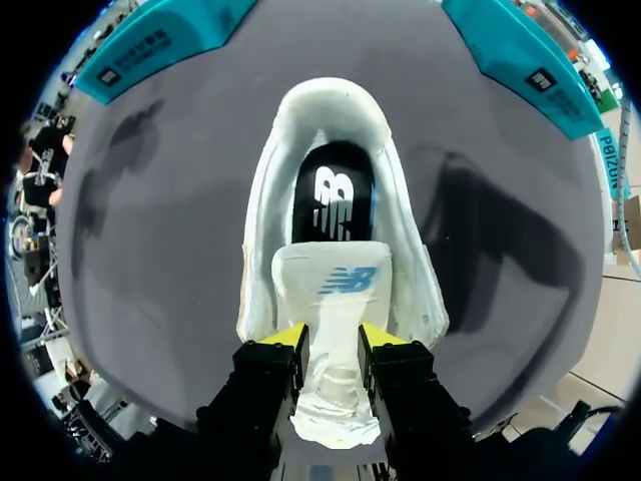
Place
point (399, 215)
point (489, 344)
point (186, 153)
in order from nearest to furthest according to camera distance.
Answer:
1. point (399, 215)
2. point (186, 153)
3. point (489, 344)

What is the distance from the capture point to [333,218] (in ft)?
0.481

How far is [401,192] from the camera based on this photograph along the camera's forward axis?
0.332ft

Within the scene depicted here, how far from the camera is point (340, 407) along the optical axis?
110mm

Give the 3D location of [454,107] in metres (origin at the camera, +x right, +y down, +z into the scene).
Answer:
(0.149, -0.173, 0.190)

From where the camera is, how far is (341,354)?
0.105 metres

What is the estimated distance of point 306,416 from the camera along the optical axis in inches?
4.63

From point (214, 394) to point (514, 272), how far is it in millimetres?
414

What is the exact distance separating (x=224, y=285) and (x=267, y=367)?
0.141 metres

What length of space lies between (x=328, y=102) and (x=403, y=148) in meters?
0.139

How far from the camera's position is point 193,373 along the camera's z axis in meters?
0.184

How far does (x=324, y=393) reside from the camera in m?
0.111

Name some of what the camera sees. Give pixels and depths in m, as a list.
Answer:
- white tongue (336, 280): 0.093 m
- dark insole (334, 204): 0.146 m
- shoe (332, 104): 0.077 m

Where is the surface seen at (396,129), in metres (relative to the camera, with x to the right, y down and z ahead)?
(0.063, -0.120, 0.187)

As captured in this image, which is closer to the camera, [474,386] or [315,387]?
[315,387]

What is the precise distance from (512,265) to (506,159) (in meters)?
0.140

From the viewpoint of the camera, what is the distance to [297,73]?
18.1 cm

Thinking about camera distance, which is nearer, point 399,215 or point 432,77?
point 399,215
